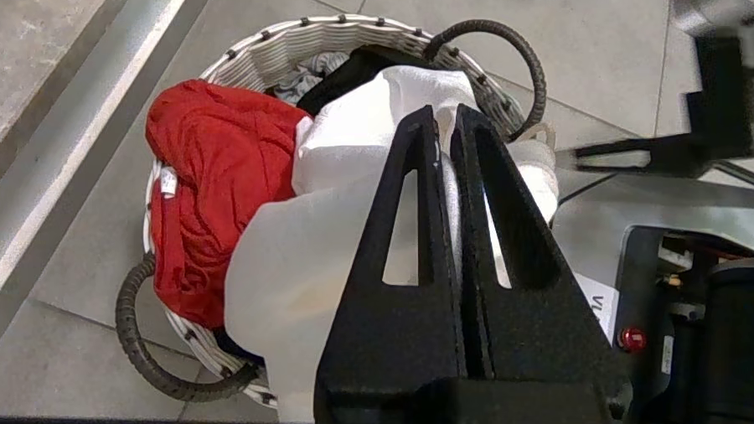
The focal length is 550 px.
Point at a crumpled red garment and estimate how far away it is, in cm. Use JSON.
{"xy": [214, 191], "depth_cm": 43.7}
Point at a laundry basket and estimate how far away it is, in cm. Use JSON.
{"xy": [295, 43], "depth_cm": 56.8}
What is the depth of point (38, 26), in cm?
54.3
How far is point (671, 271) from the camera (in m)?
0.760
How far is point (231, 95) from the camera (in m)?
0.466
